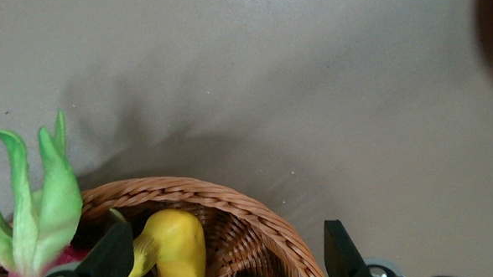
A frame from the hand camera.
- forward gap from the jaw tips along the gripper's axis to the banana seen at [176, 259]: 4 centimeters
- in-plane offset from the tool axis to the banana seen at [176, 259]: left 4 centimeters, down 4 centimeters
